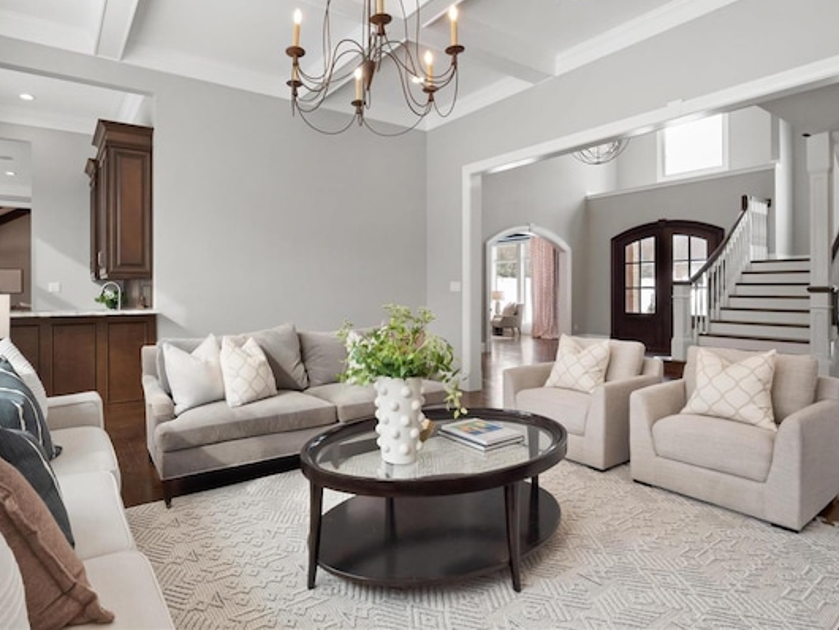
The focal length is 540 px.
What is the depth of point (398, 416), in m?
2.17
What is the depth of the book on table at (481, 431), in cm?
245.0
